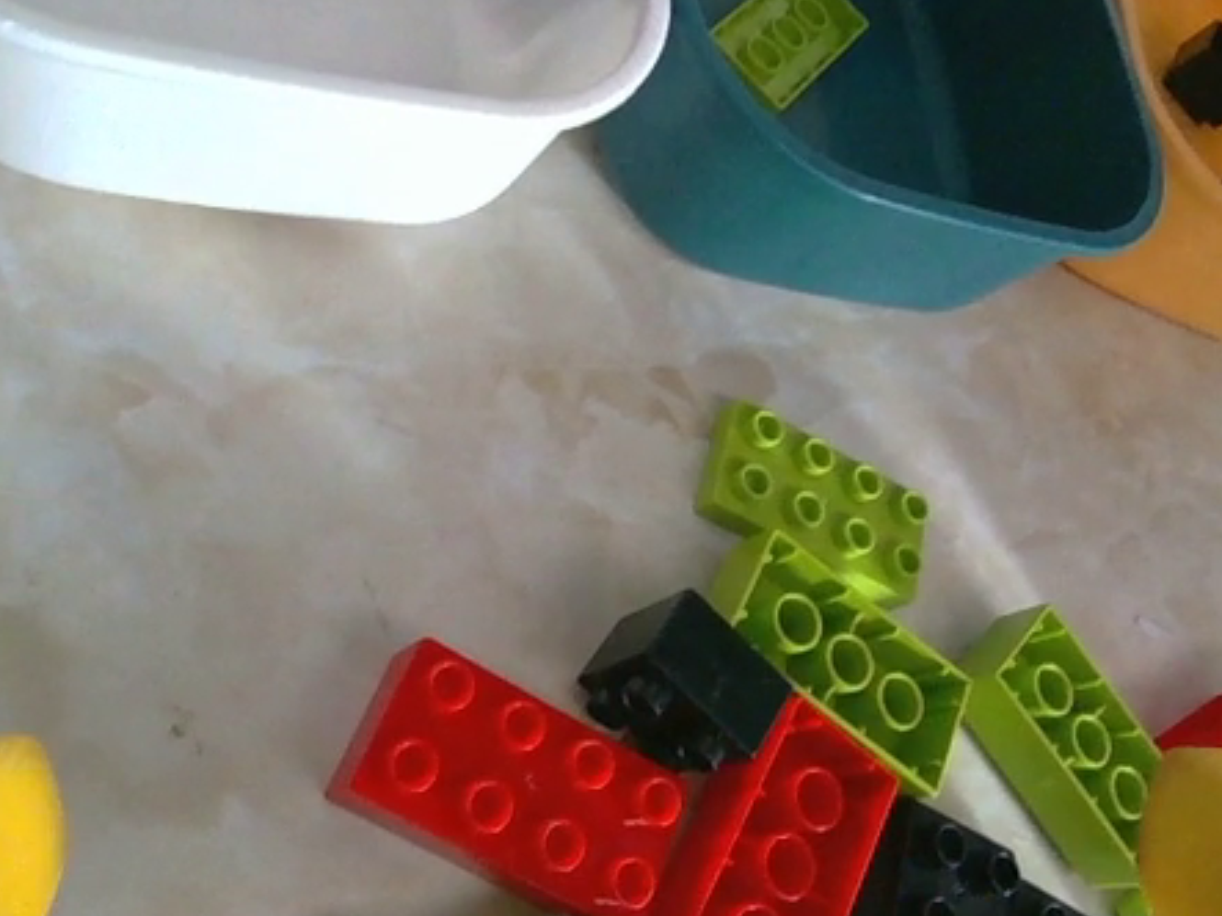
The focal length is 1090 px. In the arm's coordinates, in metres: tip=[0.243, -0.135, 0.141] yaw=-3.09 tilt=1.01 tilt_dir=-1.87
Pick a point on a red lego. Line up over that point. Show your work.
Red lego: pixel (464, 765)
Going straight down, the gripper lands at: (258, 874)
Offset right in the picture ≈ 0.030 m
Offset up in the picture ≈ 0.018 m
Picture right, in the arm's axes = (cos(yaw), sin(yaw)) = (cos(-3.09), sin(-3.09)) = (-0.999, -0.052)
Picture up, in the arm's axes = (-sin(yaw), cos(yaw)) = (0.052, -0.999)
Move = offset right · picture right + offset up · picture up = 0.030 · (-0.999, -0.052) + 0.018 · (0.052, -0.999) = (-0.029, -0.020) m
New position = tip + move = (0.243, -0.135) + (-0.029, -0.020) = (0.214, -0.155) m
Distance to move = √((-0.029)² + (-0.020)²) = 0.035 m
Lined up before the move (within 0.02 m)? 0.035 ≥ 0.02, so no
